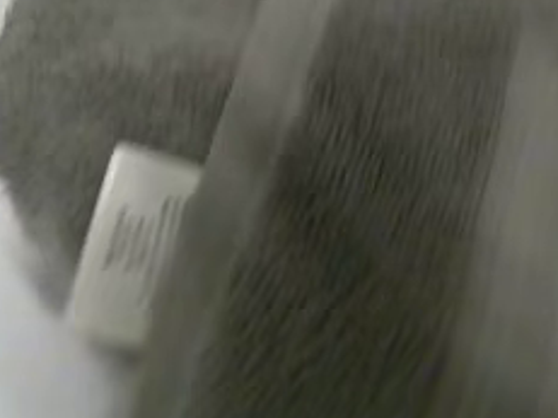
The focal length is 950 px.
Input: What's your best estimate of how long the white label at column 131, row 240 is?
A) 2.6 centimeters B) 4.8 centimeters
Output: B)
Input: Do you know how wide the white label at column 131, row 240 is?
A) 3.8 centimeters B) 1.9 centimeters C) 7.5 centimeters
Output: B)
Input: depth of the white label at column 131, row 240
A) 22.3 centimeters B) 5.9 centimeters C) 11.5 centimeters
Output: A)
